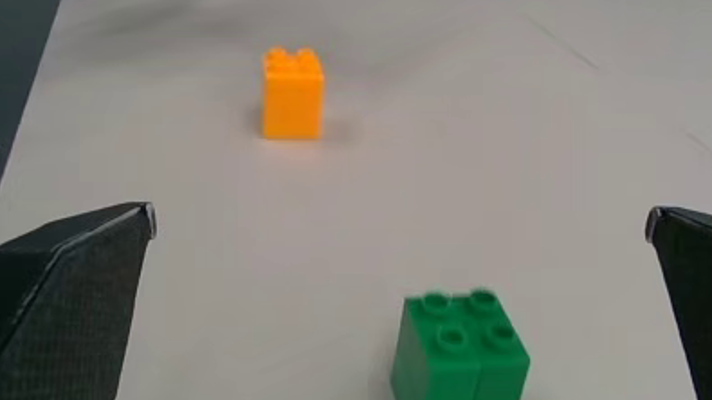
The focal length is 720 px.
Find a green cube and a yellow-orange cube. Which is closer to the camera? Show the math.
Green cube: pixel (462, 357), depth ≈ 20.1 cm
Yellow-orange cube: pixel (292, 74), depth ≈ 36.7 cm
Depths: 20.1 < 36.7
Closer to the camera: green cube
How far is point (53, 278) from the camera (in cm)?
7.0
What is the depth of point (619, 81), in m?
0.519
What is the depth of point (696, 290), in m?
0.089
